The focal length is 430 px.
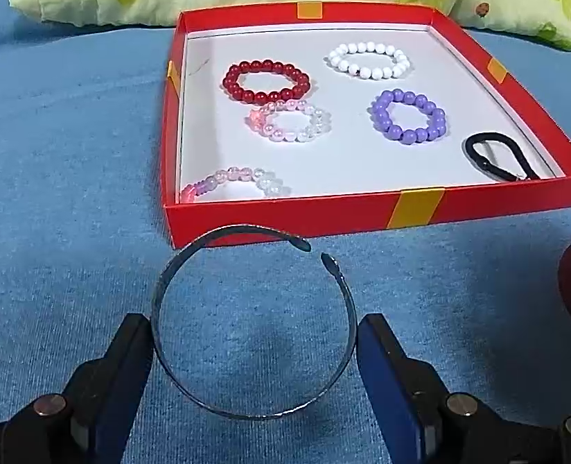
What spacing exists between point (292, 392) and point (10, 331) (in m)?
0.140

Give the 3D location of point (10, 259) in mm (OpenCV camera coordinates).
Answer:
(-153, 17, 201)

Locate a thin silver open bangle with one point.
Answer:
[251,414]

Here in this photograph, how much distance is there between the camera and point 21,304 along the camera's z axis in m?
0.184

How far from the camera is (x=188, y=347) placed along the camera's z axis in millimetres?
178

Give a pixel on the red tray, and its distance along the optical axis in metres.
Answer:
(376, 213), 0.211 metres

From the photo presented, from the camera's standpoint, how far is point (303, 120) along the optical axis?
0.280 m

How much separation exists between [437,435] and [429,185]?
0.193m

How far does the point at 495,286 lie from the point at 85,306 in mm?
207

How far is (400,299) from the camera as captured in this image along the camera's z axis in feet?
0.648

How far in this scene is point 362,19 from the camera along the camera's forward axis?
38.8cm

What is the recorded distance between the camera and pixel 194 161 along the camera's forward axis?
25.2 cm

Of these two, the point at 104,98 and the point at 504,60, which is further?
the point at 504,60

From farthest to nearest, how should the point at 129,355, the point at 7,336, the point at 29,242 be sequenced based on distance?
the point at 29,242 → the point at 7,336 → the point at 129,355

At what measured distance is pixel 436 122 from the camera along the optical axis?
276mm

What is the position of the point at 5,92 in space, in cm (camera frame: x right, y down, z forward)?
(-26.0, -12.9, 32.0)

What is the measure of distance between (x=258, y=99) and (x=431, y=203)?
145 millimetres

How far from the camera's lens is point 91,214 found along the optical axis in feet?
0.738

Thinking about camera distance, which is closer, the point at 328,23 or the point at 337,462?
the point at 337,462

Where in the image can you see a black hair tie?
(501,157)
